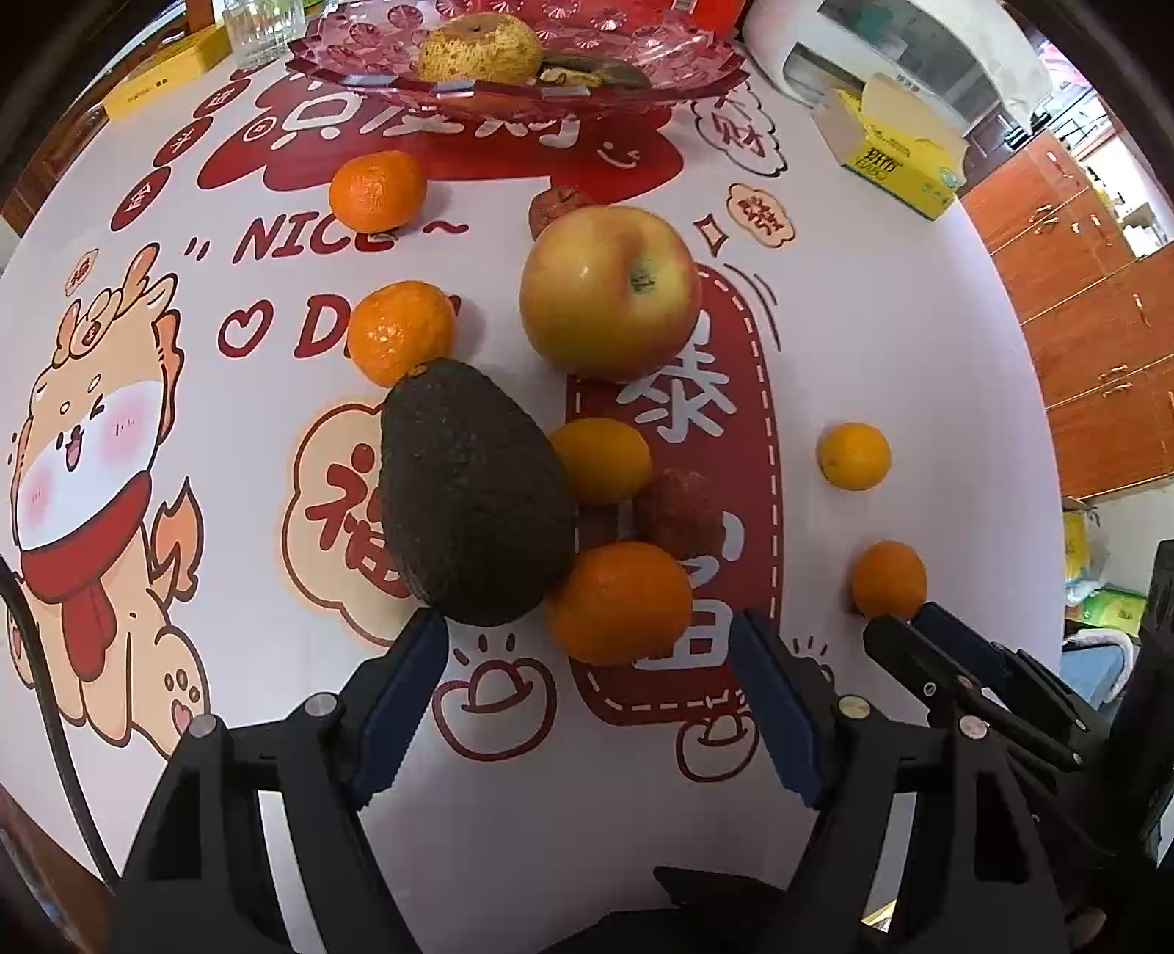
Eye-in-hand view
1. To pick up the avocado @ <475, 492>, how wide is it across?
About 2.1 inches.
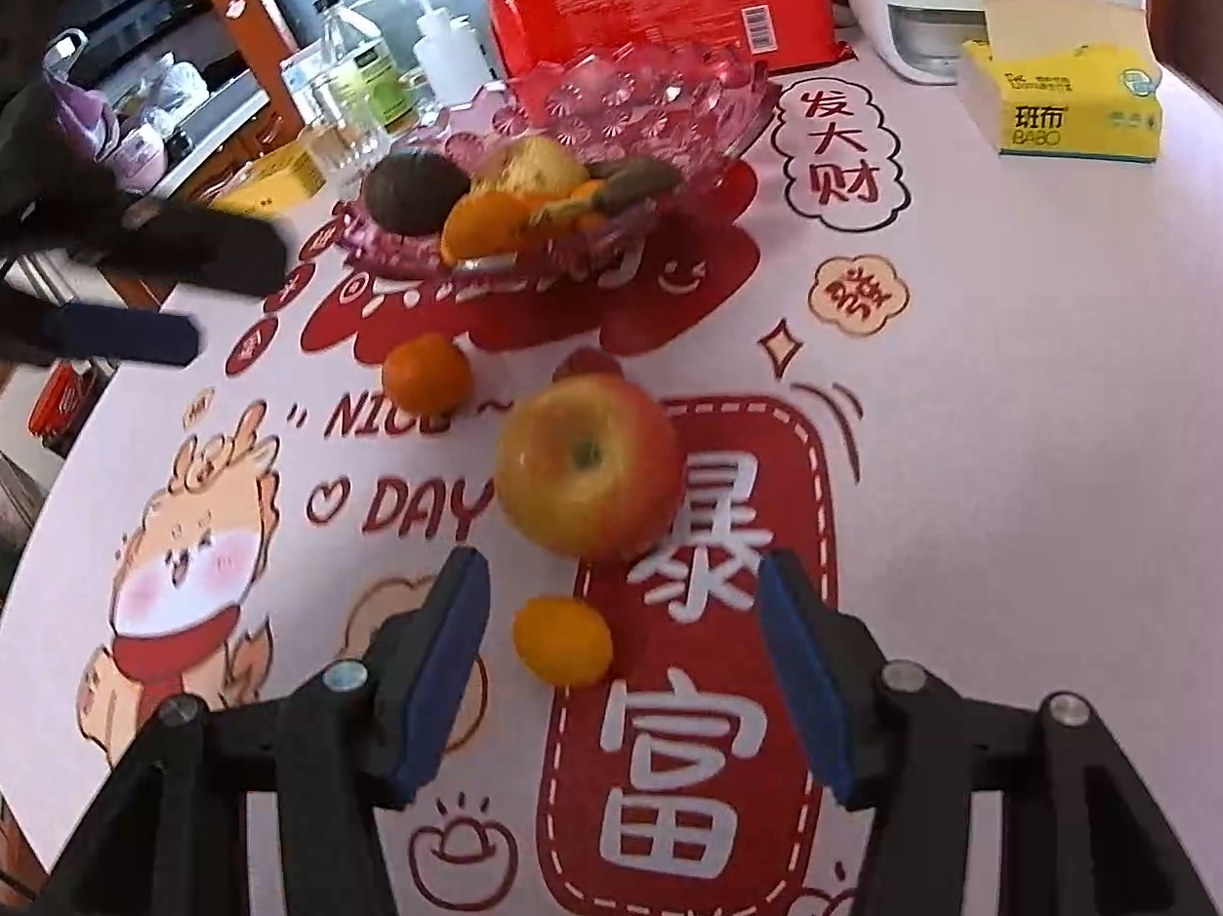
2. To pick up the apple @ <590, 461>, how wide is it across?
About 2.5 inches.
